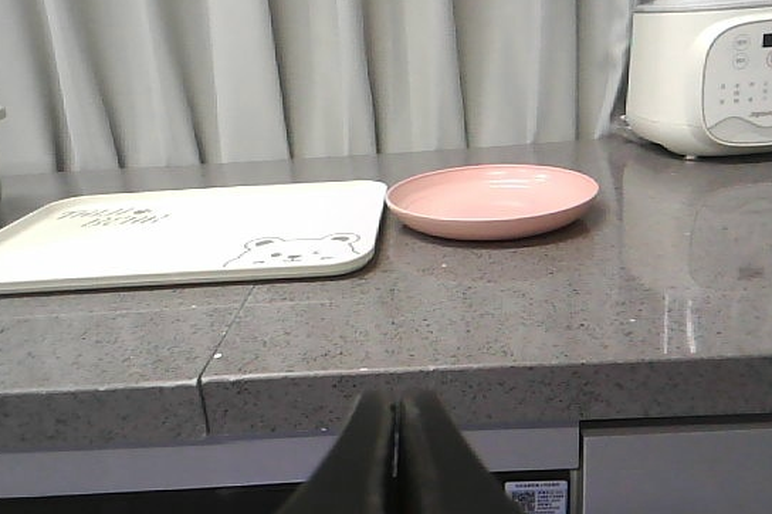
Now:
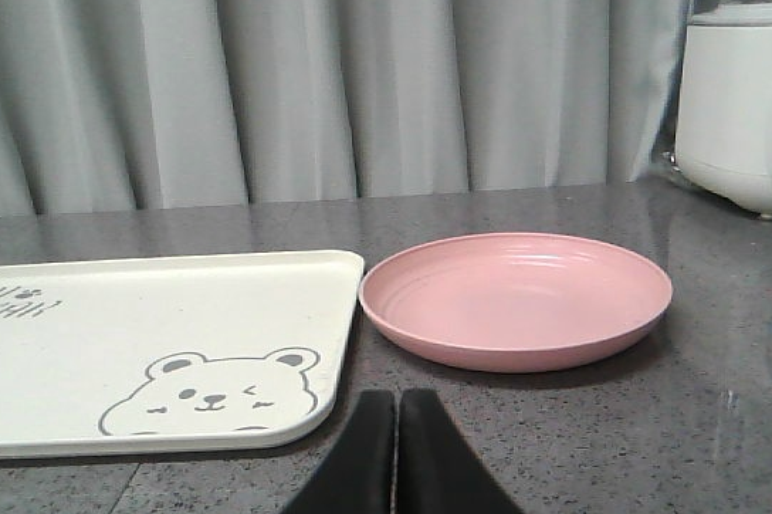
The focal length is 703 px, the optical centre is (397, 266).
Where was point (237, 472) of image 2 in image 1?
[316, 286]
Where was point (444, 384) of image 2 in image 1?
[443, 248]
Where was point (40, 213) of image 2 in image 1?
[123, 167]
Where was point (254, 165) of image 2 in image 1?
[295, 128]
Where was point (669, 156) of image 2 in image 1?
[624, 118]
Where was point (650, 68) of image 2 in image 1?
[609, 48]
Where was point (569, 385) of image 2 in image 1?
[525, 246]
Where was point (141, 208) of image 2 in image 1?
[204, 162]
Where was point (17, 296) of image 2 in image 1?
[135, 212]
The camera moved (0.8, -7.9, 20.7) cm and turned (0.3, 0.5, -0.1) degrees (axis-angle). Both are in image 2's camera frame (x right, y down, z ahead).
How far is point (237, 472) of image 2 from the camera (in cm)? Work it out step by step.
In image 1: (316, 286)
Lens distortion: small
With the camera's turn undone = (316, 286) rotated by (-0.3, -0.5, 0.1) degrees = (310, 290)
Shift in y = 290 - 472 = -182 px
Pixels from centre = 290 - 266 = 24 px
Depth = (focal length × move down - pixels from centre × move ahead) / shift = (703 × (-7.9) - 24 × 20.7) / (-182) = (-5553.7 - 496.8) / (-182) = -6050.5 / (-182) = 33.2 cm
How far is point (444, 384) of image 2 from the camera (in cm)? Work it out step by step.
In image 1: (443, 248)
Lens distortion: small
With the camera's turn undone = (443, 248) rotated by (-0.3, -0.5, 0.1) degrees = (437, 252)
Shift in y = 252 - 384 = -132 px
Pixels from centre = 252 - 266 = -14 px
Depth = (focal length × move down - pixels from centre × move ahead) / shift = (703 × (-7.9) - (-14) × 20.7) / (-132) = (-5553.7 - (-289.8)) / (-132) = -5263.9 / (-132) = 39.9 cm
